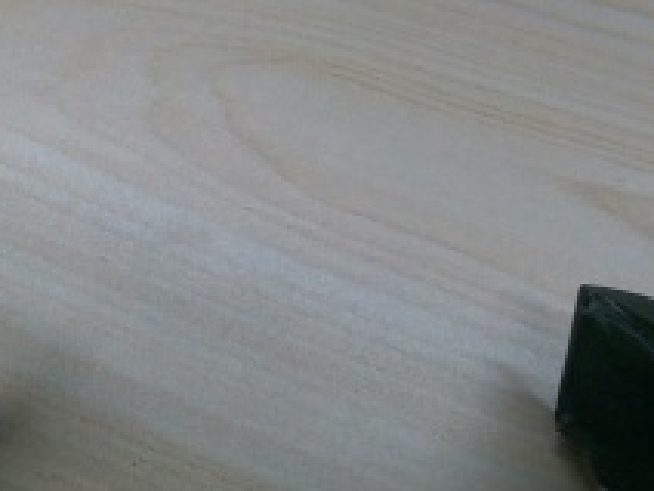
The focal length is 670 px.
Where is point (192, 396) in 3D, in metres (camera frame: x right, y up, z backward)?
(-0.021, -0.023, -0.099)

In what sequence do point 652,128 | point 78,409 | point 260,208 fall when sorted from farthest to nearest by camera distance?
point 652,128
point 260,208
point 78,409

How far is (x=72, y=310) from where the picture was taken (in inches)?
4.08

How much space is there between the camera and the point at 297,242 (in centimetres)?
11.6

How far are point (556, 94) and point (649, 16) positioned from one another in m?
0.033

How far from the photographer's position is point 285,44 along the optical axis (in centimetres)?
14.0

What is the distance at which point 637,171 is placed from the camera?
13.4cm

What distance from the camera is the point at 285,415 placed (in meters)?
0.100

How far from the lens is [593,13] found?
0.511 ft

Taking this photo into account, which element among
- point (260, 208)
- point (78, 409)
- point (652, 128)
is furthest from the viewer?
point (652, 128)

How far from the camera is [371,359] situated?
0.352 ft

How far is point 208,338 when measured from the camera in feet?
0.344

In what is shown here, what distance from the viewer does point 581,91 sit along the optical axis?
0.143 metres

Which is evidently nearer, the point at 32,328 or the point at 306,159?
the point at 32,328

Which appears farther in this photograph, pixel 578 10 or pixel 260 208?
pixel 578 10

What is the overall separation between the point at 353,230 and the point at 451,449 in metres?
0.039

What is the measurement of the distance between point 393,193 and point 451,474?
49 mm

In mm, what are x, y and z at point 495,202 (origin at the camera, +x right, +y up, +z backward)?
(29, 8, -126)

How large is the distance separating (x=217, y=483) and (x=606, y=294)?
0.057m

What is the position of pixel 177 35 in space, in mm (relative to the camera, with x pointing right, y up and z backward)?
(-31, 44, -137)

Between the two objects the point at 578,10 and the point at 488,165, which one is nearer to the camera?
the point at 488,165

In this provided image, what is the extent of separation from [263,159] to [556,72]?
0.063 m
